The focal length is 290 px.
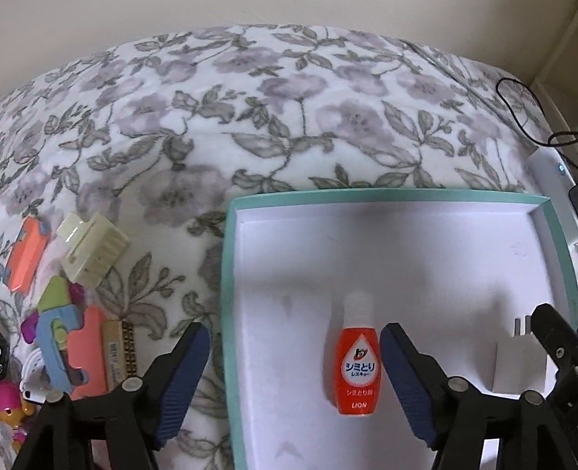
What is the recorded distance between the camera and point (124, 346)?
6.03 inches

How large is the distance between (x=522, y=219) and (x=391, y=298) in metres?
0.173

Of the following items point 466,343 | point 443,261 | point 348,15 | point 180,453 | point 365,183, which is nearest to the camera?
point 180,453

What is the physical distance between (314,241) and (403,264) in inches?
2.60

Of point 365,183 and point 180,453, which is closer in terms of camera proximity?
point 180,453

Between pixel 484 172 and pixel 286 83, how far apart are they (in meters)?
0.221

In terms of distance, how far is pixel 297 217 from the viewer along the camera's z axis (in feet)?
0.663

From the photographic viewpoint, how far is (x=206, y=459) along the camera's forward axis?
14.0 centimetres

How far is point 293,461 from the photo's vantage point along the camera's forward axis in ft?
0.457

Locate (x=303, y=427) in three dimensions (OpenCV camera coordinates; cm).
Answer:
(0.9, 11.9, 14.9)

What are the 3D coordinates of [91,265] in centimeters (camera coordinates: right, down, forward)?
(-14.0, 1.9, 16.8)

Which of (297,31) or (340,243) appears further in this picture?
(297,31)

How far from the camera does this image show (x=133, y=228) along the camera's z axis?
204mm

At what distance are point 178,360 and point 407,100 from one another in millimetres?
310

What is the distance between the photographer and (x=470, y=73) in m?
0.314

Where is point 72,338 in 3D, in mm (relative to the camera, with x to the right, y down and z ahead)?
(-145, 66, 142)

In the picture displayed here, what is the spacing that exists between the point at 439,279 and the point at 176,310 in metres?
0.189

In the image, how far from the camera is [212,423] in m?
0.151

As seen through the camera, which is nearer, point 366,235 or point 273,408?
point 273,408

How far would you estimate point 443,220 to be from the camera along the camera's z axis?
20.7cm

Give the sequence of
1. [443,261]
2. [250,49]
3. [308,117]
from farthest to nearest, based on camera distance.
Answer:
1. [250,49]
2. [308,117]
3. [443,261]

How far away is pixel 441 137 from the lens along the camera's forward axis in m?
0.248

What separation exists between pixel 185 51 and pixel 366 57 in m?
0.232
